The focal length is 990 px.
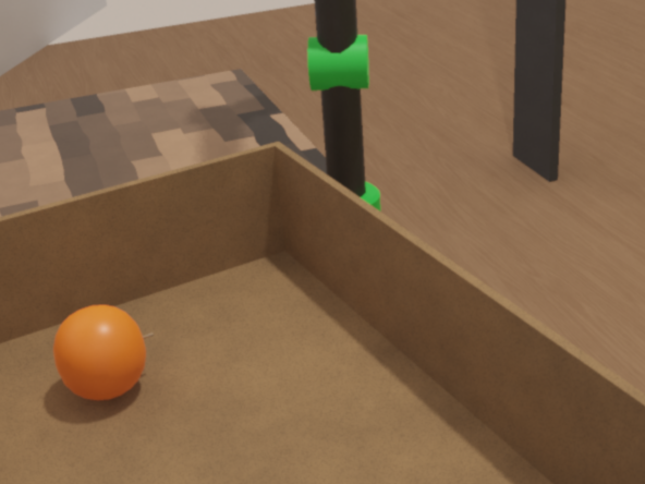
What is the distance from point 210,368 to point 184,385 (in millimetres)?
29

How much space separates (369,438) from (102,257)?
321 millimetres

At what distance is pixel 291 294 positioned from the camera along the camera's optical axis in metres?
0.943

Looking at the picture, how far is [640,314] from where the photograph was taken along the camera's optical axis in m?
2.452

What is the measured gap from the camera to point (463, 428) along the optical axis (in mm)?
754

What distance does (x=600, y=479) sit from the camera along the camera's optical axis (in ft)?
2.109

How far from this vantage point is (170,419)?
2.595 feet

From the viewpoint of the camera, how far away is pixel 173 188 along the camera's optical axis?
92.7cm

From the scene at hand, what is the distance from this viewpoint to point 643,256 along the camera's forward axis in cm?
269.7

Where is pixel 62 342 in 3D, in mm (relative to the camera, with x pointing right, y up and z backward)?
(-204, -79, -785)

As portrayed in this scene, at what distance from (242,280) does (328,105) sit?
196 millimetres

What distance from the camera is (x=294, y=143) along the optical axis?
50.18 inches

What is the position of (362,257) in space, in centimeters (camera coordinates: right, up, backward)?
(3.5, -1.4, -86.3)

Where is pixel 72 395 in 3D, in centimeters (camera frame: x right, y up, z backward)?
(-20.7, -12.6, -82.8)

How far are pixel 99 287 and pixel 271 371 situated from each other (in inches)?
7.91

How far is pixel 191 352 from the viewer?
870 millimetres
